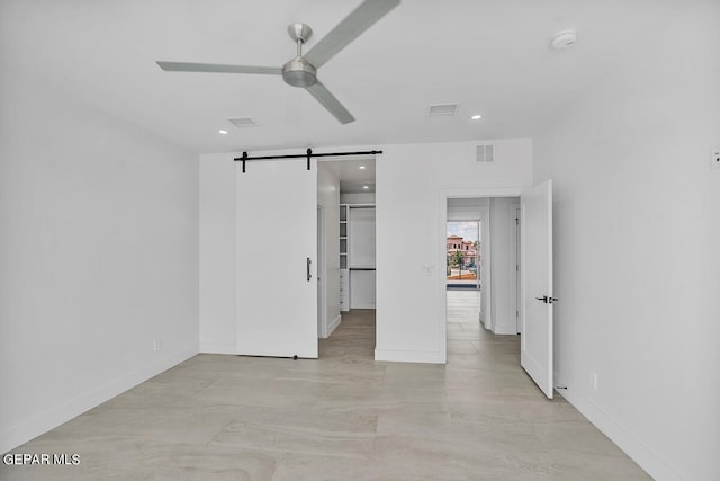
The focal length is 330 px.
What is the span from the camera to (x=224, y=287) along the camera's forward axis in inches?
172

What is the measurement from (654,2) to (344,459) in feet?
10.4

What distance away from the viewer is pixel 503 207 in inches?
211

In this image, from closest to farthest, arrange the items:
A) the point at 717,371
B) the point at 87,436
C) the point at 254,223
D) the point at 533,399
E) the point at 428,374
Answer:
the point at 717,371, the point at 87,436, the point at 533,399, the point at 428,374, the point at 254,223

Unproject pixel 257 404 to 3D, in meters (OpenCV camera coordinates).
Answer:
(-0.92, 1.47, 2.92)

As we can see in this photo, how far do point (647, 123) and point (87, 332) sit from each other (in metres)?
4.49

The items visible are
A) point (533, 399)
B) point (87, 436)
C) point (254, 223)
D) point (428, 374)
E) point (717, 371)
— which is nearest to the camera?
point (717, 371)

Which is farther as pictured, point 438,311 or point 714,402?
point 438,311

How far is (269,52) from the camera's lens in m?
2.08

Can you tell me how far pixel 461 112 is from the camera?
3.05 meters

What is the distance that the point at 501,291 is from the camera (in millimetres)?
5332

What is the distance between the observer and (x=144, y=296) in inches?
137

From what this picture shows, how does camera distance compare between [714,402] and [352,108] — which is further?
[352,108]

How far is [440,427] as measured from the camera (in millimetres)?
2531

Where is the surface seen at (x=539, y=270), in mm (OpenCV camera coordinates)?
(1755, 297, 3189)

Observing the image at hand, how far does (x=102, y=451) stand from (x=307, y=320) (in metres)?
2.22

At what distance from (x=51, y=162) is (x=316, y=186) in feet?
8.07

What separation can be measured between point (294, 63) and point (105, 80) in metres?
1.83

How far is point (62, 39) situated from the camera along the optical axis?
199 cm

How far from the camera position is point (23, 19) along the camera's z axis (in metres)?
1.82

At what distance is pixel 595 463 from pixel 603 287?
1178 mm

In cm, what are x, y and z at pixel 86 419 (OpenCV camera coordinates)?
(-225, 147, 267)
